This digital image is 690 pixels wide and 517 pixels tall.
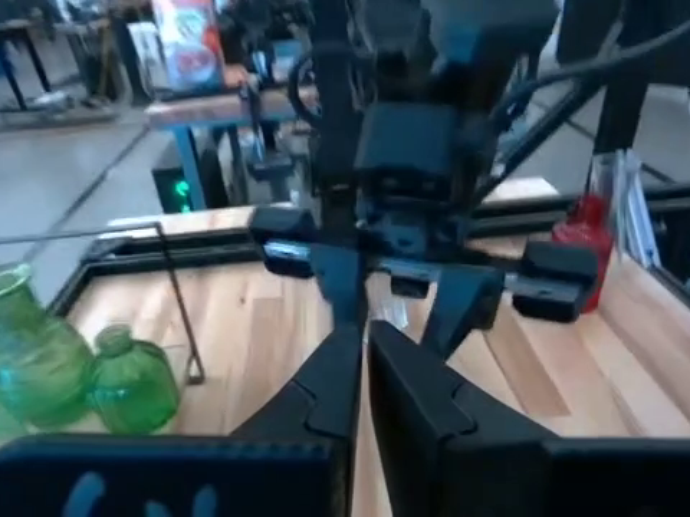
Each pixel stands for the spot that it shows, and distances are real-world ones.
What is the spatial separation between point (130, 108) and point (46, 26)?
1.136m

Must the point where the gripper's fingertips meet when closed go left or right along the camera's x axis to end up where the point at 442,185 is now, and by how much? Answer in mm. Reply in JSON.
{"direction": "right", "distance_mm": 40}

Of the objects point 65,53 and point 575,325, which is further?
point 65,53

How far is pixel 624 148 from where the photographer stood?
0.622 metres

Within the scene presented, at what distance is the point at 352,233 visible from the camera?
257 mm

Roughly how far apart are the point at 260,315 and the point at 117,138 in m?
4.262

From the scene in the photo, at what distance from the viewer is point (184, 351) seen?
1.635ft

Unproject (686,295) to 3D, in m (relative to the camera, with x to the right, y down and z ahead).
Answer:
(0.387, 0.042, 0.540)

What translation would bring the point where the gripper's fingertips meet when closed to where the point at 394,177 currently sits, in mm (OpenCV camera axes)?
(18, -59, 113)

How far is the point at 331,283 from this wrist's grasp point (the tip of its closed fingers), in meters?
0.136

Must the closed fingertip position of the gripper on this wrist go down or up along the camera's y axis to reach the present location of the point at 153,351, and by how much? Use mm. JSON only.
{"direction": "down", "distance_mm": 55}

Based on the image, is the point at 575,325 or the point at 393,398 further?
the point at 575,325

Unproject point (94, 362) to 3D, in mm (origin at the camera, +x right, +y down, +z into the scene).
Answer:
(-198, 82, 356)

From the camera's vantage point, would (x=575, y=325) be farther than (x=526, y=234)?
No

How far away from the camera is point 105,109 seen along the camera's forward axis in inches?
198.11

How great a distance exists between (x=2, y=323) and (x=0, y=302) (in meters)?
0.019

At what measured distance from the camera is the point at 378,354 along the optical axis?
0.089m

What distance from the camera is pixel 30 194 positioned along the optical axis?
315.8 cm

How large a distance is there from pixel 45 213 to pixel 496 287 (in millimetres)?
3319

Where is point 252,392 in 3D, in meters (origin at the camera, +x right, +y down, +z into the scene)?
(-0.093, 0.134, 0.458)

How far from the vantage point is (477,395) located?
0.071 m

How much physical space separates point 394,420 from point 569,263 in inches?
6.77

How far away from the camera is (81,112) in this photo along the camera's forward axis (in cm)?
500.6

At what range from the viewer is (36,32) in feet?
15.717

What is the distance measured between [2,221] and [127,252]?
2794mm

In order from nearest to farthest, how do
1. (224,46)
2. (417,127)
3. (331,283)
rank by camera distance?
(417,127), (331,283), (224,46)

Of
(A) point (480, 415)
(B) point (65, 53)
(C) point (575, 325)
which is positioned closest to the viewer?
(A) point (480, 415)
